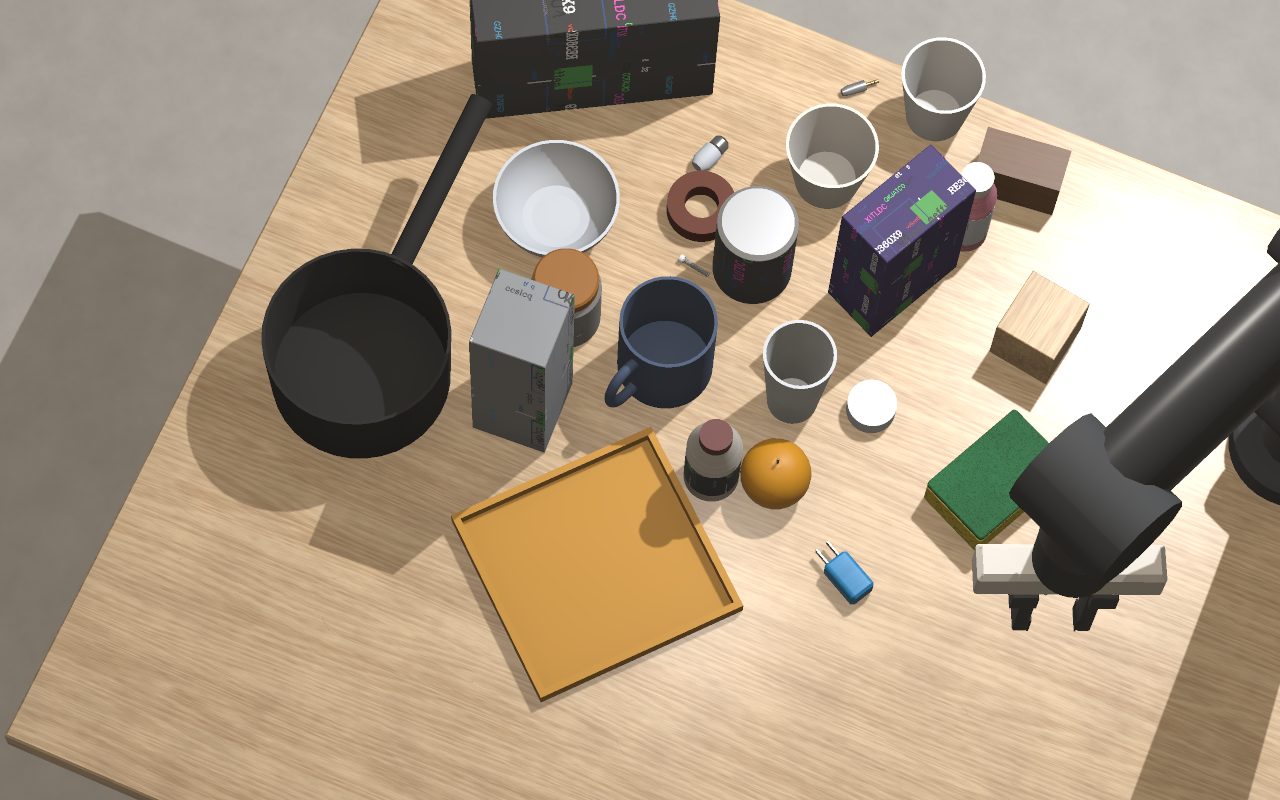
* **proximity winner the cup near 941,86 vs the spot at 999,93:** The cup near 941,86.
* **d(the tray near 596,564, the cap near 871,406):** 29 cm.
* **the tray near 596,564 observed depth:** 344 cm.
* **the bottle near 713,460 camera range:** 339 cm.
* **sensor-to-cap near 871,406 distance:** 349 cm.
